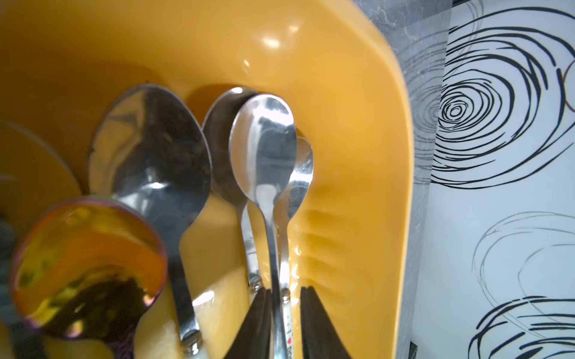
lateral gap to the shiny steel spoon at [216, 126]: 26 millimetres left.
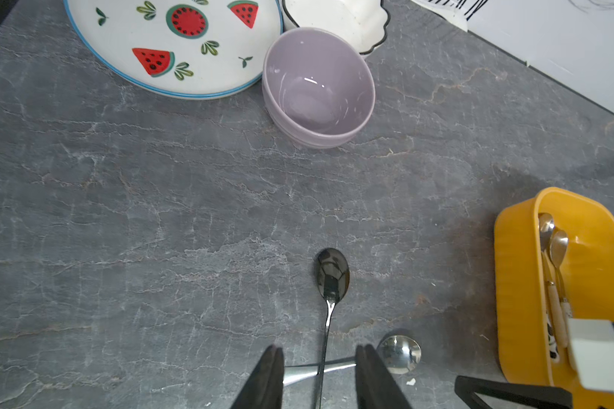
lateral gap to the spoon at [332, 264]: 15 millimetres right.
